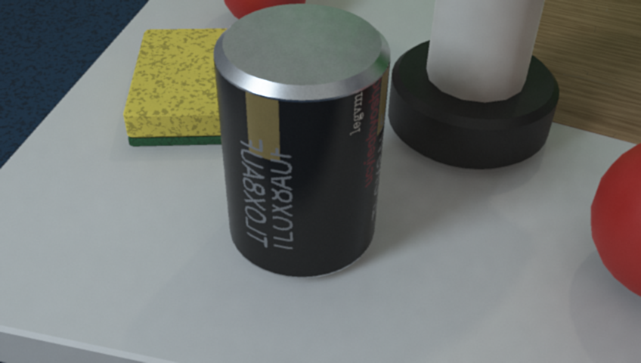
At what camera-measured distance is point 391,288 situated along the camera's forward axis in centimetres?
34.0

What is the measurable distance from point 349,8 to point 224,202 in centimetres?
23.3

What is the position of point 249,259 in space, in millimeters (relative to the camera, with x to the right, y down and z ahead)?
(-34, 37, 343)

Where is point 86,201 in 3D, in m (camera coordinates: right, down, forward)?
(-0.125, 0.011, 0.382)

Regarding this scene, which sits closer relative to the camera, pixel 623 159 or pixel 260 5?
pixel 623 159

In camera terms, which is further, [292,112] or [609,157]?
[609,157]

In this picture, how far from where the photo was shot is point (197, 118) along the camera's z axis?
406 millimetres

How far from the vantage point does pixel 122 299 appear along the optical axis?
33.2cm

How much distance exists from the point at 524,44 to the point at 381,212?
0.117 meters

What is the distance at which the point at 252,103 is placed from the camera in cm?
27.8

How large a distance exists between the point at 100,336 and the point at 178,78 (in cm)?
17.3

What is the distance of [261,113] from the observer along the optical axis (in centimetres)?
28.0

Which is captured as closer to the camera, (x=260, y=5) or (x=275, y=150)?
(x=275, y=150)

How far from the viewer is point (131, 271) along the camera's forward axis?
34.5 centimetres

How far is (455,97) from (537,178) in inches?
2.57

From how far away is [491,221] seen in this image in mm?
376

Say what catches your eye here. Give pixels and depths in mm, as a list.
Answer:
- sponge (174, 90): 420 mm

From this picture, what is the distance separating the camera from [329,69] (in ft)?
0.921
